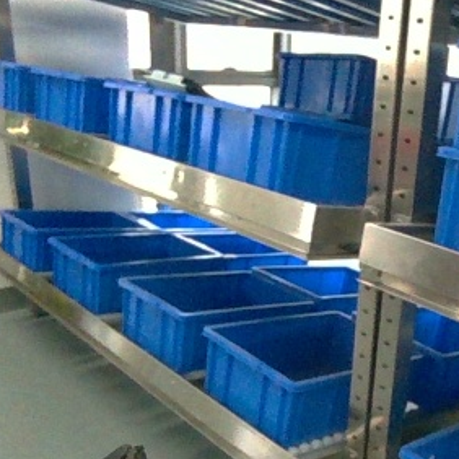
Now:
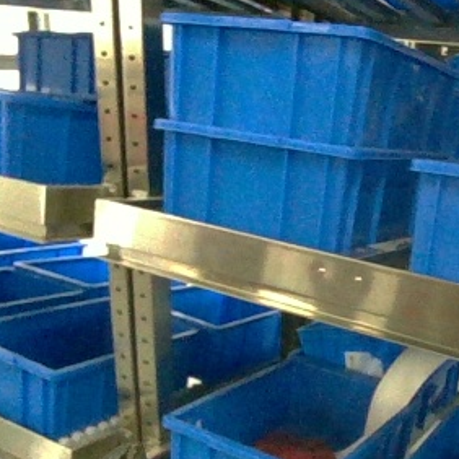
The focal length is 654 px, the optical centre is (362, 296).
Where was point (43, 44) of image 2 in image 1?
[305, 65]
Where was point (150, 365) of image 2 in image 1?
[386, 391]
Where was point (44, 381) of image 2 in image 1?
[283, 390]
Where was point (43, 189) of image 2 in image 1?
[312, 208]
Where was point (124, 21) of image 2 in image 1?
[411, 46]
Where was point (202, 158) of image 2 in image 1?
out of view
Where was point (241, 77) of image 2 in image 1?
out of view
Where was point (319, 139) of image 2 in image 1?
out of view
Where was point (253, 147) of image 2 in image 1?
out of view
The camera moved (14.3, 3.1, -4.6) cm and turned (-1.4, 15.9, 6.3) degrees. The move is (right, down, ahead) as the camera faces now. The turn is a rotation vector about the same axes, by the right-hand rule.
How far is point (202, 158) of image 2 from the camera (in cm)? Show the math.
Same point in image 1: out of view, so can't triangulate
Depth: about 102.7 cm
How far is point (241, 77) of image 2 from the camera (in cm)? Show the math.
Same point in image 1: out of view, so can't triangulate
Depth: about 97.1 cm
